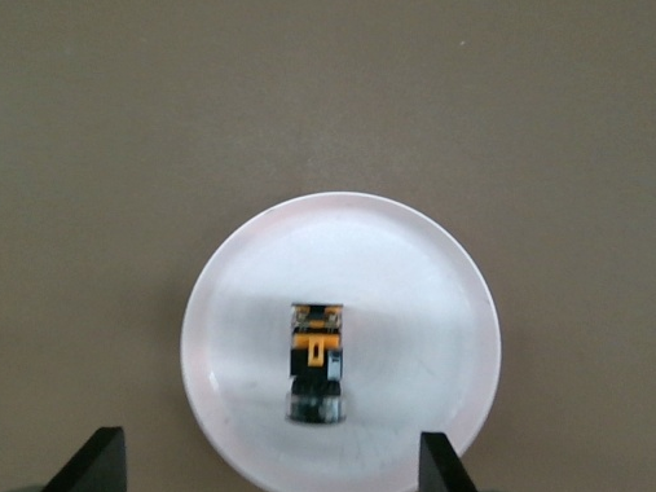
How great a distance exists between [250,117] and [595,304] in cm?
23.7

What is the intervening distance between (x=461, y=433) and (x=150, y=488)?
196 mm

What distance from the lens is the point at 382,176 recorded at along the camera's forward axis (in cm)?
30.5

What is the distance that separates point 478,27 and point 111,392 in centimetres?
31.7

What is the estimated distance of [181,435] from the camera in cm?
30.7

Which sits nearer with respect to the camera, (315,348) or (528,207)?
(315,348)

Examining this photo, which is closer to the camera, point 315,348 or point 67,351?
point 315,348

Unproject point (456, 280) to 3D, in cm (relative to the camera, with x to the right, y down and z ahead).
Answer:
(7.4, 2.0, 29.2)

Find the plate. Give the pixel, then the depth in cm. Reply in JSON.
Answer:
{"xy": [410, 284], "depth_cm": 29.5}

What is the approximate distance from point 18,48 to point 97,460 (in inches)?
11.26

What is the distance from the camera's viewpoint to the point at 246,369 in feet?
0.981

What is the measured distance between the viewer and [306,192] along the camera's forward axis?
1.002ft

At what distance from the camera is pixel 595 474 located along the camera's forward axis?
1.001 ft

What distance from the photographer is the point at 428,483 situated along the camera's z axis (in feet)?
0.440

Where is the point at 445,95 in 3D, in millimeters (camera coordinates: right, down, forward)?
(70, -90, 304)

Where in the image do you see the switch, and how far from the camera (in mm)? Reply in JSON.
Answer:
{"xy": [317, 364], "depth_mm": 275}

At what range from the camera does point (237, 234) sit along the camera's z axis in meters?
0.291

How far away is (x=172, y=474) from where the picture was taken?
12.09 inches
